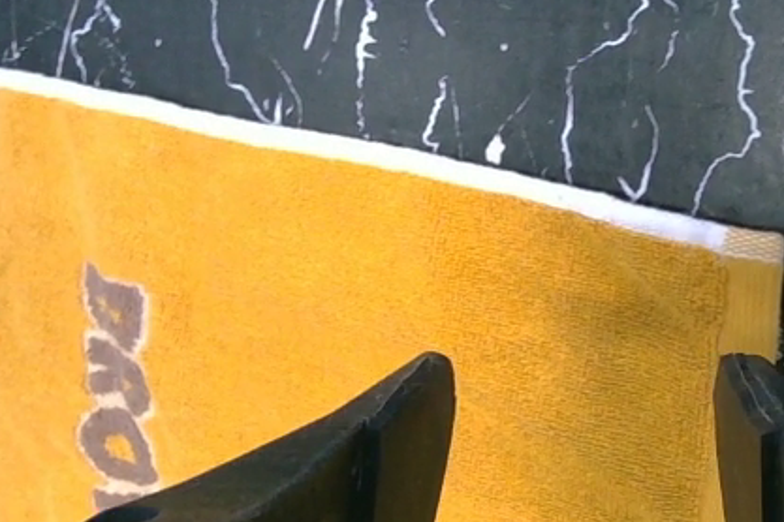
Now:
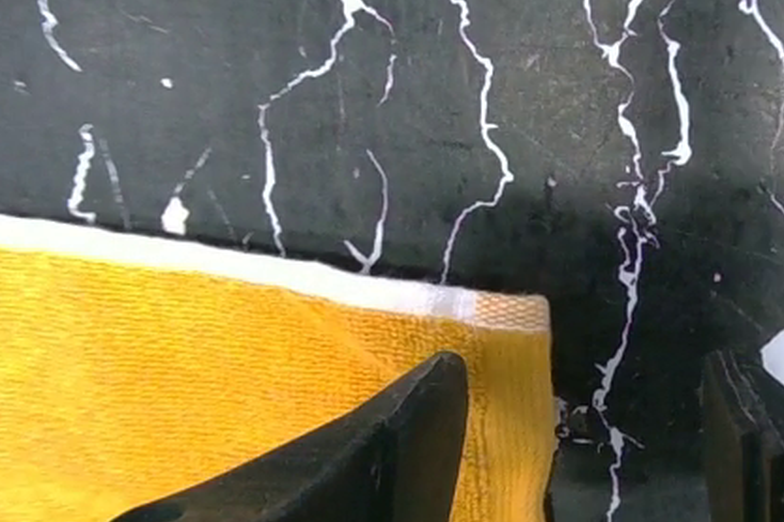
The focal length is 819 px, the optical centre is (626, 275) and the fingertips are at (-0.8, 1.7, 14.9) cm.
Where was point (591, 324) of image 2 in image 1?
out of view
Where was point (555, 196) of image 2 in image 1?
out of view
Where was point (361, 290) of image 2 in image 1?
[635, 217]
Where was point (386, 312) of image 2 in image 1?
[652, 237]
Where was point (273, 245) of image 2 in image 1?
[564, 177]
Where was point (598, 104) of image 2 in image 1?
out of view
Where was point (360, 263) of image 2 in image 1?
[629, 197]
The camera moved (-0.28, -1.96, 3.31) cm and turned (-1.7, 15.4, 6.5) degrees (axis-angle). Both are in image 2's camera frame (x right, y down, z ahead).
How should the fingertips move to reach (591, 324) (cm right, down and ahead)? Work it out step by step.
In image 1: out of view, so can't triangulate
Depth ≈ 15.8 cm
Right of the camera = (x − centre x) × depth ÷ focal length = (591 − 626) × 15.8 ÷ 819 = -0.7 cm
Down from the camera = (y − centre y) × depth ÷ focal length = (324 − 275) × 15.8 ÷ 819 = 0.9 cm
Offset = (right, down, depth) − fingertips = (-0.7, 0.9, 15.8) − (-0.8, 1.7, 14.9) = (0.1, -0.8, 0.9) cm
If I closed now, would that point be between the fingertips? maybe
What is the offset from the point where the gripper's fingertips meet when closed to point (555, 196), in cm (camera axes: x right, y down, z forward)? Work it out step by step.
In image 1: out of view, so can't triangulate
Depth ≈ 15.3 cm
Right of the camera = (x − centre x) × depth ÷ focal length = (555 − 626) × 15.3 ÷ 819 = -1.3 cm
Down from the camera = (y − centre y) × depth ÷ focal length = (196 − 275) × 15.3 ÷ 819 = -1.5 cm
Offset = (right, down, depth) − fingertips = (-1.3, -1.5, 15.3) − (-0.8, 1.7, 14.9) = (-0.5, -3.2, 0.4) cm
If I closed now, would that point be between the fingertips? no
